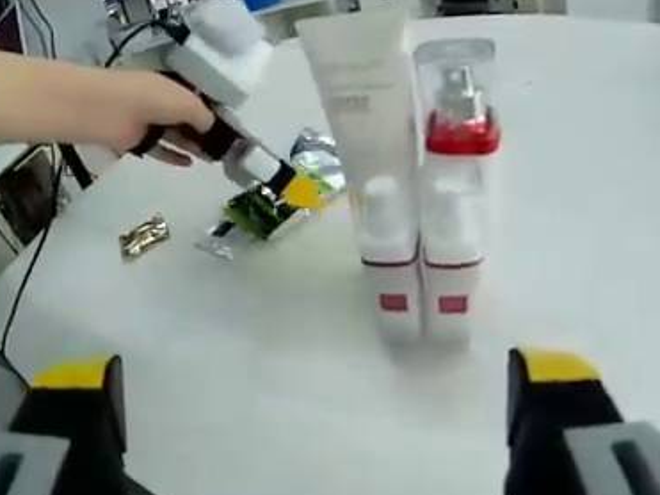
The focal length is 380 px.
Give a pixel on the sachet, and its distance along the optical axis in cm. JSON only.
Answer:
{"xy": [264, 210], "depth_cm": 34.3}

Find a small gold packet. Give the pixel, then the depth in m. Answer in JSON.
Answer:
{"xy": [141, 237], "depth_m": 0.401}

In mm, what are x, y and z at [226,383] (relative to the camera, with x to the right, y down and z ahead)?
(-69, 96, 241)

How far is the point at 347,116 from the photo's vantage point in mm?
188

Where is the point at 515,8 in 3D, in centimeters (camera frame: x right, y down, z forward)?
(176.9, -213.4, 262.9)

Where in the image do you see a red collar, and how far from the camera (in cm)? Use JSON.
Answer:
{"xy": [465, 137], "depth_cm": 16.1}

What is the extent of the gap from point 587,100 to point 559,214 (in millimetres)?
260

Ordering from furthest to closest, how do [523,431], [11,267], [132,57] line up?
[132,57] > [11,267] > [523,431]

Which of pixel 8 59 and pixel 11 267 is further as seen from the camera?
pixel 11 267

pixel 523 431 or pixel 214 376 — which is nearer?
pixel 523 431

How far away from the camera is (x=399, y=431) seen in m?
0.192

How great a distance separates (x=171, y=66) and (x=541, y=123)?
404 mm

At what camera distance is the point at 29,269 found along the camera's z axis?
0.408 m

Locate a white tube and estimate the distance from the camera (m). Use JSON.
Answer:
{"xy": [360, 168], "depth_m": 0.207}

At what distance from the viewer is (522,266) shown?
9.93 inches

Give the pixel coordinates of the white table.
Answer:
(639,228)

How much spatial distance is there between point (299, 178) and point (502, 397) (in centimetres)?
24.4

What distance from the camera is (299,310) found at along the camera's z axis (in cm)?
27.6

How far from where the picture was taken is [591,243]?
0.244 meters

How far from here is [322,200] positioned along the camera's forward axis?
1.174 ft

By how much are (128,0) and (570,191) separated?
6118 millimetres

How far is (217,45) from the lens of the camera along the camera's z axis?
23.4 centimetres
